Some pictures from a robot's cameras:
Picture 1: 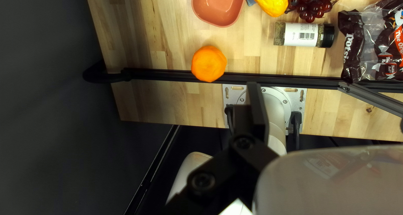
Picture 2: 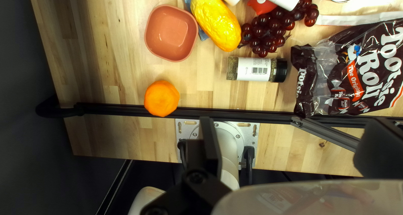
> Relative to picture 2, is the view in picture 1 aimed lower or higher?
lower
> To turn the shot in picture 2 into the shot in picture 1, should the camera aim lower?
yes
